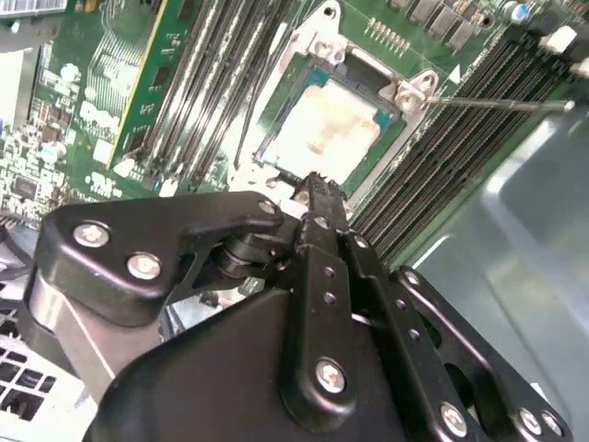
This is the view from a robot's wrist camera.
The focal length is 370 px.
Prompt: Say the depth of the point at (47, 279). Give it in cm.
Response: The camera is 7 cm from the point at (47, 279).

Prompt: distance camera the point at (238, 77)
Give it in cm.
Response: 17 cm from the camera.

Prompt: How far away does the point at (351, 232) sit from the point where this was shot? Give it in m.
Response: It's roughly 0.13 m from the lens.

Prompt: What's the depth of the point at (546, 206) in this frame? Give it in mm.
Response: That's 165 mm.

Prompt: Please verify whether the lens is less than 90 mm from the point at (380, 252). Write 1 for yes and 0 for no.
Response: 0

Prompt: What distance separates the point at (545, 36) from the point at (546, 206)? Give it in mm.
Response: Straight line: 72 mm.

